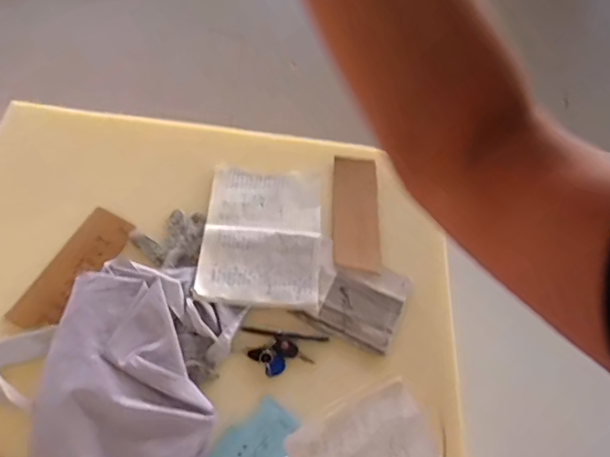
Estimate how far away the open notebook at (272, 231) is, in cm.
86.9
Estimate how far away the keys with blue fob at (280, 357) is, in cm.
77.2
